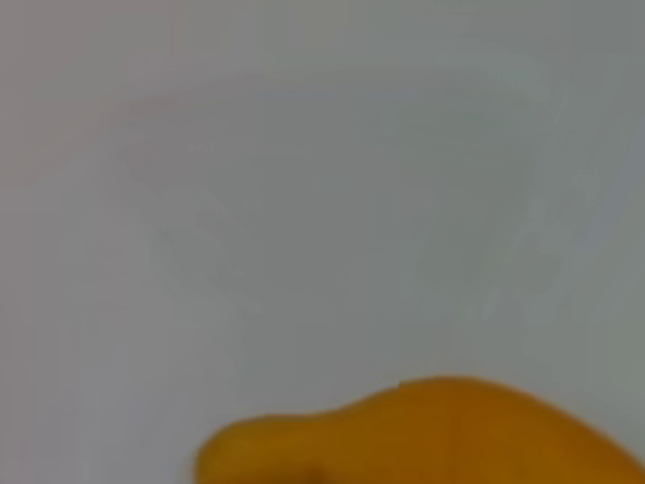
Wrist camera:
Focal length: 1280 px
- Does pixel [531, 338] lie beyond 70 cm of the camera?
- No.
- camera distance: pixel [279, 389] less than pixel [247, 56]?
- Yes.
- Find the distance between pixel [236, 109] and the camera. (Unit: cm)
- ~33.5 cm.
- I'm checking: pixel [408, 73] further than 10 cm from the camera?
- Yes.
